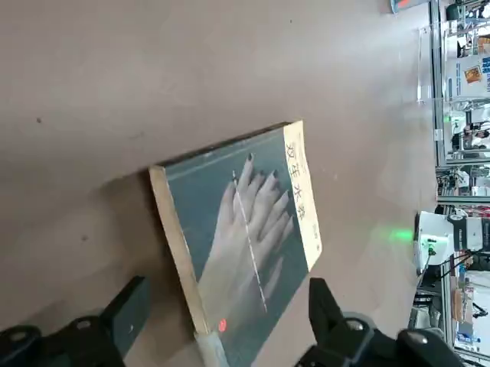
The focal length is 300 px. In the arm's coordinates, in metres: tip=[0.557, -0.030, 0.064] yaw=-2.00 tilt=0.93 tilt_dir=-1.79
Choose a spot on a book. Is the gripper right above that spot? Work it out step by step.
Book: pixel (235, 202)
Going straight down, the gripper lands at: (183, 273)
Error right in the picture ≈ 0.050 m
Error up in the picture ≈ 0.043 m
Picture right, in the arm's axes = (cos(yaw), sin(yaw)) = (cos(-2.00), sin(-2.00)) = (-0.416, -0.909)
Picture up, in the arm's axes = (-sin(yaw), cos(yaw)) = (0.909, -0.416)
Move = error right × picture right + error up × picture up = 0.050 × (-0.416, -0.909) + 0.043 × (0.909, -0.416) = (0.018, -0.063) m
Target = tip + move = (0.557, -0.030) + (0.018, -0.063) = (0.575, -0.093) m
Length of the move = √(0.018² + (-0.063)²) = 0.066 m
Lined up (within 0.02 m)? 0.066 ≥ 0.02, so no
